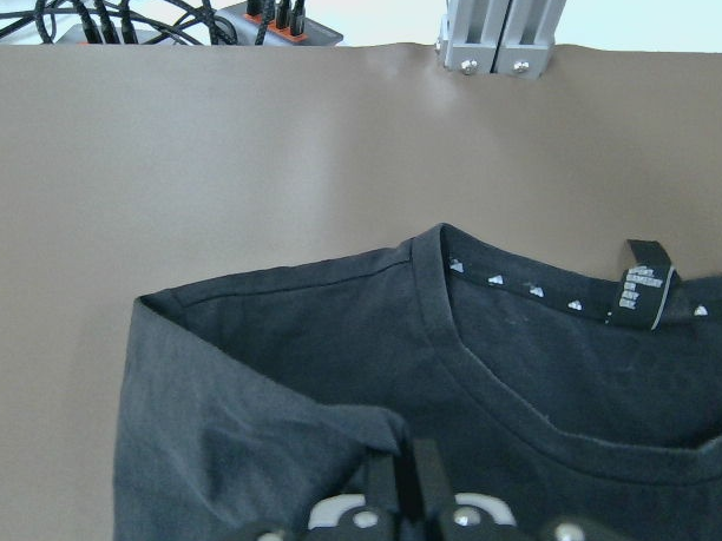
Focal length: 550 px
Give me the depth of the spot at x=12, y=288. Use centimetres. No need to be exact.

31

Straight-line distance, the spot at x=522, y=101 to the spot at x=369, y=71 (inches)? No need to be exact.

4

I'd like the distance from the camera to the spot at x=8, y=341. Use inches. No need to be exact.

11

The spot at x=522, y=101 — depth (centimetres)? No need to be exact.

37

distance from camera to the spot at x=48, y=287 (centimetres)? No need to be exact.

31

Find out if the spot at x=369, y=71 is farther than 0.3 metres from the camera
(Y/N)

Y

